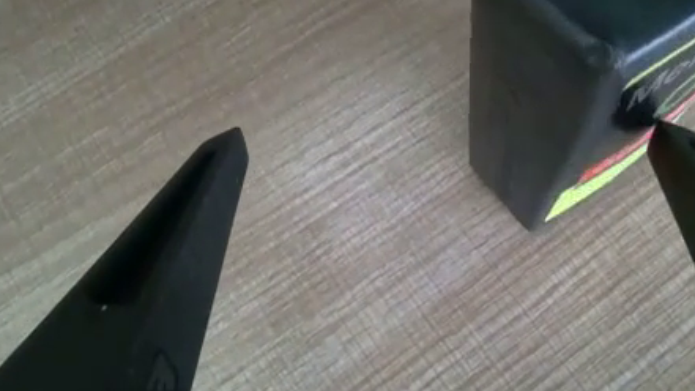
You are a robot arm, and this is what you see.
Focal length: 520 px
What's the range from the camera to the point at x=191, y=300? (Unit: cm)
9.0cm.
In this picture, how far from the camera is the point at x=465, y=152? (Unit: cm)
16.8cm.
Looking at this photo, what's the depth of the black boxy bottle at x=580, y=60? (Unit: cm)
7.9cm.
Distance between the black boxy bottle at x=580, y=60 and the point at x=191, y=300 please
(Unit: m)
0.076m.
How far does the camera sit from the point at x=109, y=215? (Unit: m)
0.177m.
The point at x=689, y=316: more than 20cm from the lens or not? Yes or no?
No.
